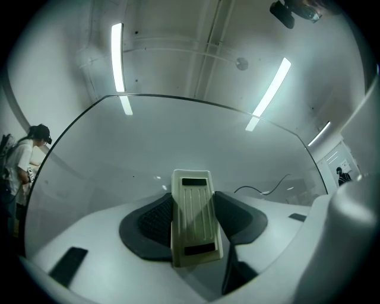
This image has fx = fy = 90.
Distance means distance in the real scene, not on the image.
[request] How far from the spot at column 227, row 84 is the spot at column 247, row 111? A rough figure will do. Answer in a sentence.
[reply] Measured in 3D, the distance from the spot at column 247, row 111 to the spot at column 227, row 84 is 102 centimetres.
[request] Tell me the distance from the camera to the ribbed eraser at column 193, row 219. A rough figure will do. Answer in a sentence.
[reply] From where the picture was taken, the ribbed eraser at column 193, row 219 is about 8 centimetres away.
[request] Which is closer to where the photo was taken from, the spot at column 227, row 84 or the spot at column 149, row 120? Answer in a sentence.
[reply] Looking at the spot at column 227, row 84 and the spot at column 149, row 120, the camera sits closer to the spot at column 149, row 120.
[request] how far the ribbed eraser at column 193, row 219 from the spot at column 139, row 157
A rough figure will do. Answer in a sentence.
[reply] The segment joining the ribbed eraser at column 193, row 219 and the spot at column 139, row 157 has a length of 14 centimetres.
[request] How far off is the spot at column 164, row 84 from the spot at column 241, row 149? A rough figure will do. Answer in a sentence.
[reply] The distance separating the spot at column 241, row 149 and the spot at column 164, row 84 is roughly 230 centimetres.
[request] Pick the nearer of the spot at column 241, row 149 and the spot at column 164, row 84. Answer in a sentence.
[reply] When the spot at column 241, row 149 and the spot at column 164, row 84 are compared by distance to the camera, the closer is the spot at column 241, row 149.
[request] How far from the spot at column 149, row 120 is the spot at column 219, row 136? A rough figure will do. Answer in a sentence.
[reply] Taking depth into account, the spot at column 219, row 136 and the spot at column 149, row 120 are 20 centimetres apart.
